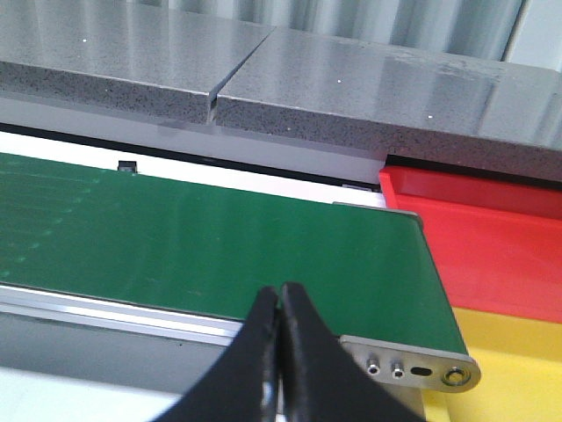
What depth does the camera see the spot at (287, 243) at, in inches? 12.4in
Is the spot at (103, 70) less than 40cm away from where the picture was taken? No
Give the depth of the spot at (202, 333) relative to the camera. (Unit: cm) 24.8cm
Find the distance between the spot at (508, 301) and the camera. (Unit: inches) 15.6in
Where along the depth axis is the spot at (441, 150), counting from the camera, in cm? 50.9cm
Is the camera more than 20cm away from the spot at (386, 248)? Yes
